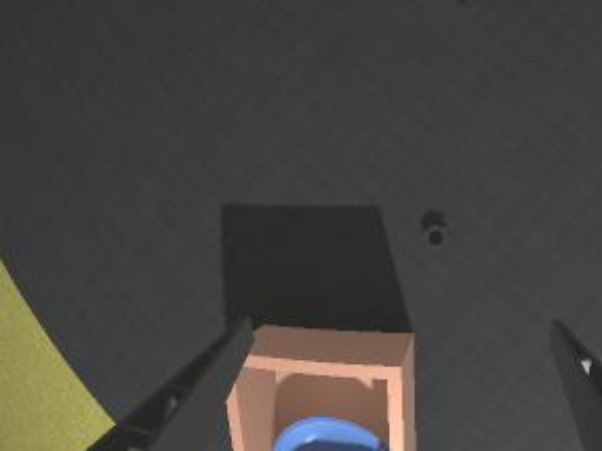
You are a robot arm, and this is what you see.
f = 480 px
> Is the bin at 304,397 nearer to the camera than pixel 26,321, or the other way round?
The bin at 304,397
> Quick one: depth of the nut at 443,243?
Approximately 25.1 centimetres
> Given 60 centimetres, is pixel 125,70 nearer the camera than that?
Yes
> Would pixel 139,161 be farther from the viewpoint than pixel 569,243?
Yes
> Estimate how far from the lens pixel 363,224 is.
Approximately 27.2 centimetres
> camera to pixel 291,178 distance pls
Approximately 28.5 centimetres
> What's the depth to pixel 327,315?
Approximately 28.2 centimetres
